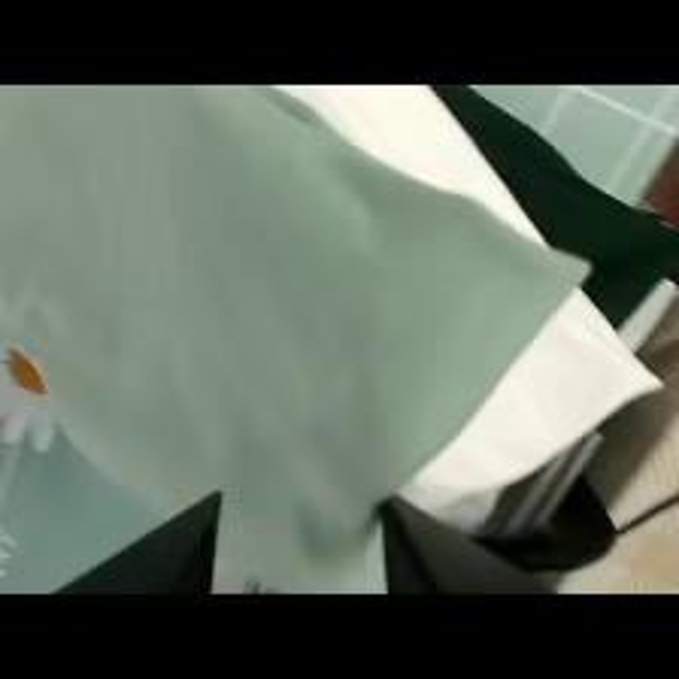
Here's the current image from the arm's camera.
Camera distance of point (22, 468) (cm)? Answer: It's about 49.5 centimeters away.
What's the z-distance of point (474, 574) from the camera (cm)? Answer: The depth is 14.1 centimeters.
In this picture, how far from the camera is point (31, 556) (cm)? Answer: I'd say 51.7 centimeters.
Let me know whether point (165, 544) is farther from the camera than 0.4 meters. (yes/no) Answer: No
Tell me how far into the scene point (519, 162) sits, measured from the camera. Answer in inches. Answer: About 17.1 inches.
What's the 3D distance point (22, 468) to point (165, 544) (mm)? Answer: Approximately 379 millimeters.
